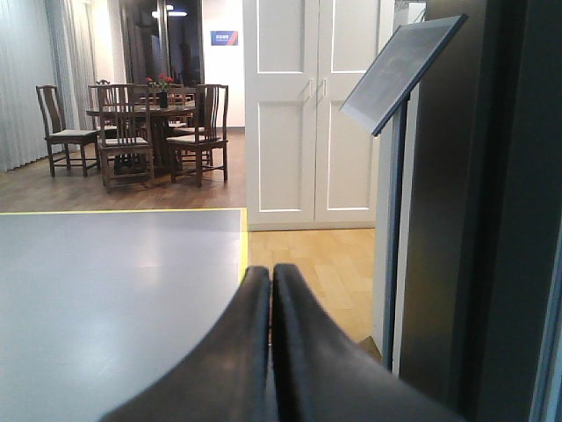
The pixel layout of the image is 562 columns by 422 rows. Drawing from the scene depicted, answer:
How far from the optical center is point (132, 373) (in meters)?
1.597

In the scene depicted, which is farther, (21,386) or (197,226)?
(197,226)

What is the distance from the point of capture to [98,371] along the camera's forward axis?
1596 millimetres

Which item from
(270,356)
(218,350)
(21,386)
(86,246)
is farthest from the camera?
(86,246)

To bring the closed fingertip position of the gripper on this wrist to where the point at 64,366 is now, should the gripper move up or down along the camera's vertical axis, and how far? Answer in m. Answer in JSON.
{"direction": "down", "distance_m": 0.627}

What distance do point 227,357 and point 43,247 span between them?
3.120 meters

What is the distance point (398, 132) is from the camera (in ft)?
2.776

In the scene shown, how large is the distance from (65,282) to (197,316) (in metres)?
0.847

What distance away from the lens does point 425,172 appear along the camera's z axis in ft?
3.465

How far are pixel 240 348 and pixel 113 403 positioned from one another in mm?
1620

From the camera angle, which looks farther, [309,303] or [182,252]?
[182,252]

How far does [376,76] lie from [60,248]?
254.9cm

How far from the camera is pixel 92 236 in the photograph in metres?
2.953

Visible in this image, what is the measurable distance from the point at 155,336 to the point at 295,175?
1.431m

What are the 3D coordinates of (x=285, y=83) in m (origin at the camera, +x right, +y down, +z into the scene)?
(0.120, -0.685, 2.702)

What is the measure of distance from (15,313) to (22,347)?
0.335m

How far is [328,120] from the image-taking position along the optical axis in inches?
108.76

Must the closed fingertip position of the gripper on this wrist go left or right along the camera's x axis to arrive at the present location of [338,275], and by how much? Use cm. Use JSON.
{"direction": "right", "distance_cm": 38.0}

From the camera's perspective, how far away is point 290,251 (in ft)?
8.536

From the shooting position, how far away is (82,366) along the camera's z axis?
163.3 cm

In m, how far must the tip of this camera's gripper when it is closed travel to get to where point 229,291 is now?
2.092

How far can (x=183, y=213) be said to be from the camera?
3.335 m

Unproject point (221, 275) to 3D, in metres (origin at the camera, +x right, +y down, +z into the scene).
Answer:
(-0.241, 0.446, 2.308)

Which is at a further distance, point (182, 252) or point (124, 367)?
point (182, 252)

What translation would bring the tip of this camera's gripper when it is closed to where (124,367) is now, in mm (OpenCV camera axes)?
(-531, 625, 1504)

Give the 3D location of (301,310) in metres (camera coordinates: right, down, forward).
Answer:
(0.007, 0.025, 0.091)

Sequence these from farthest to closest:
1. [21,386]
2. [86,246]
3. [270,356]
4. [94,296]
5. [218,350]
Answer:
[86,246], [94,296], [21,386], [270,356], [218,350]
